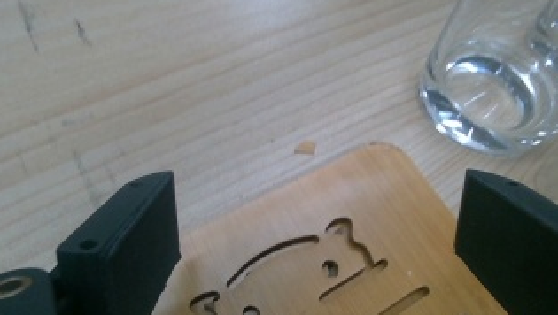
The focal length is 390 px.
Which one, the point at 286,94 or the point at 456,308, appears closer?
the point at 456,308

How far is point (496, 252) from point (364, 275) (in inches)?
2.32

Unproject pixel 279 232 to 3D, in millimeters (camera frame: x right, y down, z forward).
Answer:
(0, 27, 139)

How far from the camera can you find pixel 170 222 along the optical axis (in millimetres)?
93

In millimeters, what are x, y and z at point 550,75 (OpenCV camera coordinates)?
(132, -40, 187)

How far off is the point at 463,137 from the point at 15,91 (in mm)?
197

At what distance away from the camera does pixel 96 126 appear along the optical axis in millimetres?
159

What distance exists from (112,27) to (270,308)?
149 mm

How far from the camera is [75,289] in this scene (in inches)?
2.51

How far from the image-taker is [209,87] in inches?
6.91

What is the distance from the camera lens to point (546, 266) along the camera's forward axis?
0.229 feet

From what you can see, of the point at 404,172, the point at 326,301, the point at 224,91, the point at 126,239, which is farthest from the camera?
the point at 224,91

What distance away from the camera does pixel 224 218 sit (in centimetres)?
14.0

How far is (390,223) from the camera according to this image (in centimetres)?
14.4

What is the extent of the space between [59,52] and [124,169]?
0.229ft

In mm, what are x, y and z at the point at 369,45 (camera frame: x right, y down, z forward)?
(47, -58, 201)

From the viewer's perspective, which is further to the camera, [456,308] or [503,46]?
[503,46]

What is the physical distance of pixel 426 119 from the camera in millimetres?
181

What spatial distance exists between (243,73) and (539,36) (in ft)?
0.485

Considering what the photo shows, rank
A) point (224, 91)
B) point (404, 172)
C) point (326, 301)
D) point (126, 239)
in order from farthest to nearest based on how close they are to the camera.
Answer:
point (224, 91), point (404, 172), point (326, 301), point (126, 239)

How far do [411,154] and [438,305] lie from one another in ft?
0.216

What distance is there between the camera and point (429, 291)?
134mm

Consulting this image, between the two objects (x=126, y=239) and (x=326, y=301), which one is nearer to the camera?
(x=126, y=239)
